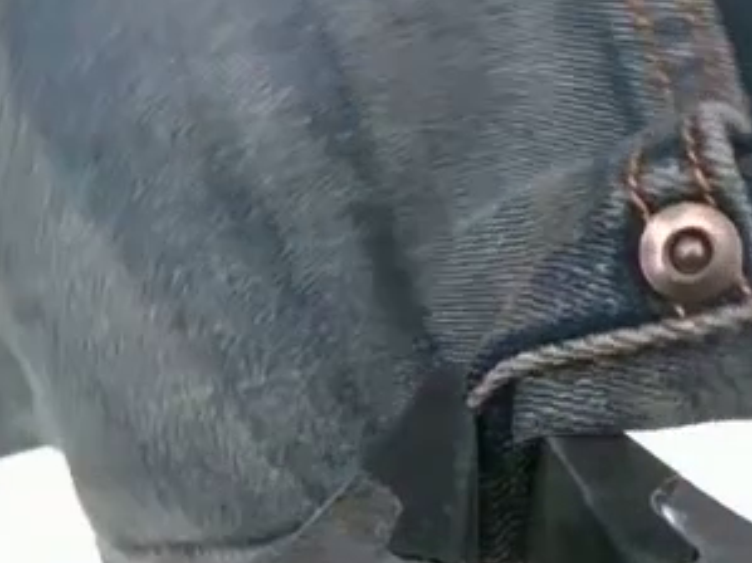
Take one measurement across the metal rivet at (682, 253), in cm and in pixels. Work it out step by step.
Real span ≈ 1.1 cm
Edge pixels: (640, 253), (740, 253)
Apparent span = 740 - 640 = 100 px
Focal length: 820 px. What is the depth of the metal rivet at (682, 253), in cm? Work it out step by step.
Depth = focal length * real span / apparent span = 820 * 1.1 / 100 = 9.0 cm
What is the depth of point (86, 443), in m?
0.13
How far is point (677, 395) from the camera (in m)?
0.09
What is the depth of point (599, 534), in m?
0.07
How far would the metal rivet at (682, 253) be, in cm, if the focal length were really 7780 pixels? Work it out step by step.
Depth = focal length * real span / apparent span = 7780 * 1.1 / 100 = 85.6 cm
